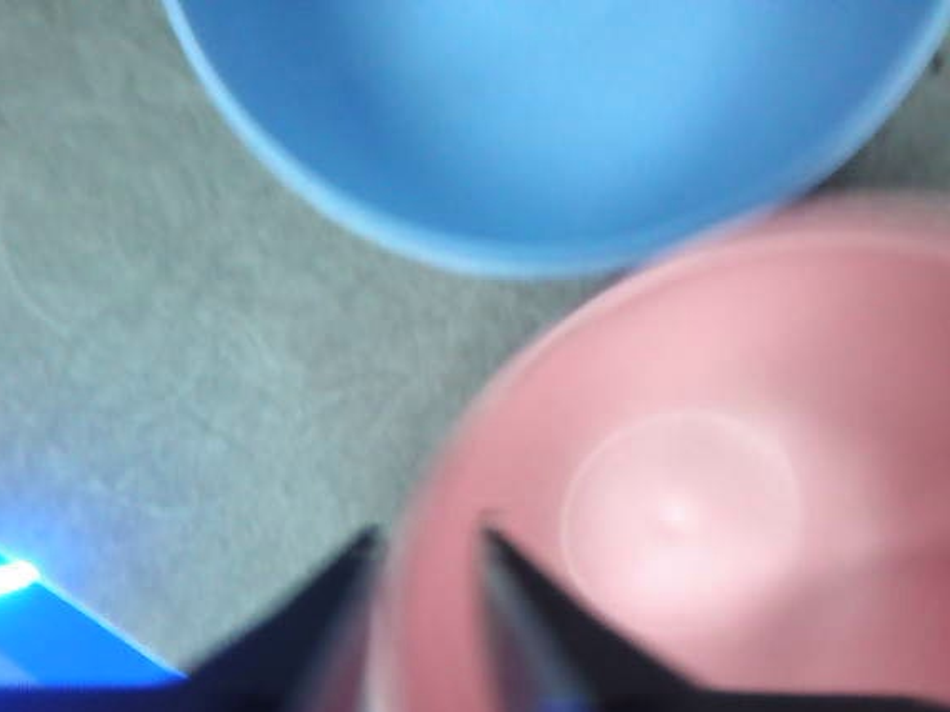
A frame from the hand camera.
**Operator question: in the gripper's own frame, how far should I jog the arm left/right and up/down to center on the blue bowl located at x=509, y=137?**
0.019 metres right, then 0.065 metres up

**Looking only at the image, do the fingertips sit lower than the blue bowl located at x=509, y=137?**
yes

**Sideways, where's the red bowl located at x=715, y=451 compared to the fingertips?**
0.068 metres right

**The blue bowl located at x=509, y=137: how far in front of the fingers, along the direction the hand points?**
about 0.074 metres

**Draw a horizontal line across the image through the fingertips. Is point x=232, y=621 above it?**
no

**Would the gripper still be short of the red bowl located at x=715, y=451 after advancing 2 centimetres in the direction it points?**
yes

